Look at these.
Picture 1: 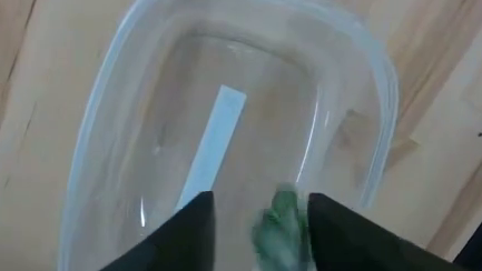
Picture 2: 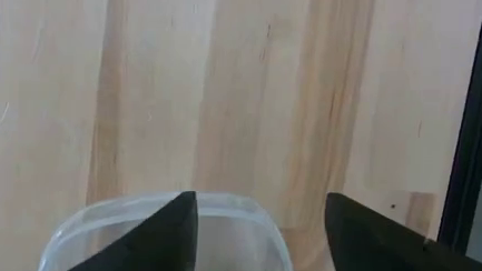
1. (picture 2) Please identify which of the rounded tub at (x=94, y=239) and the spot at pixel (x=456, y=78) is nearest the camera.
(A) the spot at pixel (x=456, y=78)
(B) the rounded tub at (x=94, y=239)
B
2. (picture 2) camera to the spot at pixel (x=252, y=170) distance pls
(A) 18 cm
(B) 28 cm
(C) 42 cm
A
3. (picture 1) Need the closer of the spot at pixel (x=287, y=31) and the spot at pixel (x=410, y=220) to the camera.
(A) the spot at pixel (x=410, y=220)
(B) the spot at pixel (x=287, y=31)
B
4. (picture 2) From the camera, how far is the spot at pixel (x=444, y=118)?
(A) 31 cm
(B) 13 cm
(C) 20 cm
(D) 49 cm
C
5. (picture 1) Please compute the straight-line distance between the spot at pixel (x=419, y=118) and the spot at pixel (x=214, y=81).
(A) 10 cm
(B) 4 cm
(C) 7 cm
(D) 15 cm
A
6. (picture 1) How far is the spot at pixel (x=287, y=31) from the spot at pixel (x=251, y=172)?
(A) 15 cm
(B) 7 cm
B
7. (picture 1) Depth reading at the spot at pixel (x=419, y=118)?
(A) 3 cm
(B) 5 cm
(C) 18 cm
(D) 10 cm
C
